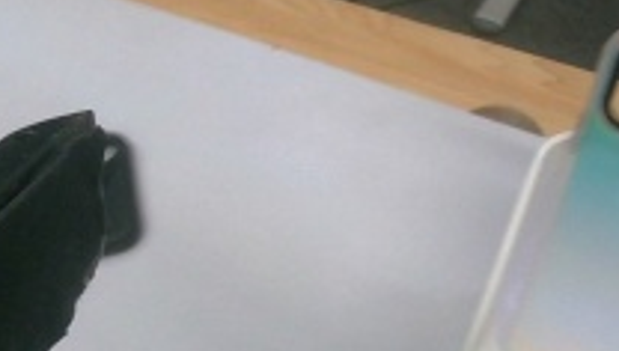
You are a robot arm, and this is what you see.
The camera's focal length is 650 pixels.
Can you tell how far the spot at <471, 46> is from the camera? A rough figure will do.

Close to 45 centimeters.

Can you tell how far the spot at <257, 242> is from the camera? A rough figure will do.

Close to 32 centimeters.

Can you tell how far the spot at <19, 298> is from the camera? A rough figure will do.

Close to 7 centimeters.

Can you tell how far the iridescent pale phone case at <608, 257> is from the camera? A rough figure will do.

Close to 24 centimeters.

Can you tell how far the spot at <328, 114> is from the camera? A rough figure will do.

Close to 38 centimeters.

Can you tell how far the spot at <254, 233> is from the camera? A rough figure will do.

Close to 32 centimeters.

